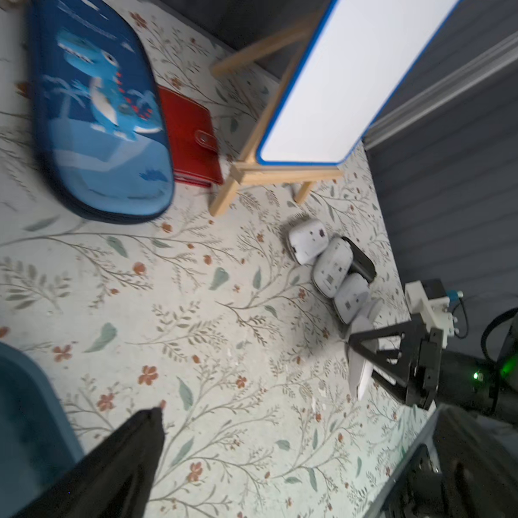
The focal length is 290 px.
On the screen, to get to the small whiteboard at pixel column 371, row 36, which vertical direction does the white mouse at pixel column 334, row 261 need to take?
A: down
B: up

B: up

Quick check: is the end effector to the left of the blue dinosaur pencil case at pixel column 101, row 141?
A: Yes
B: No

B: No

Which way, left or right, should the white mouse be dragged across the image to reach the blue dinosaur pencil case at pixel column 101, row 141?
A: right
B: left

B: left

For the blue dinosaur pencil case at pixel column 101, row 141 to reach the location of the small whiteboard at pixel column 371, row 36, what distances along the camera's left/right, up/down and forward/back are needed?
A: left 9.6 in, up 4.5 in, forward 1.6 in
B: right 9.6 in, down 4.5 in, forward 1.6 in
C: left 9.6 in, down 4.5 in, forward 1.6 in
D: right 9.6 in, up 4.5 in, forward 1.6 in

D: right 9.6 in, up 4.5 in, forward 1.6 in

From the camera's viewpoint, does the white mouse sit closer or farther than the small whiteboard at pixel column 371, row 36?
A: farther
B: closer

A: farther

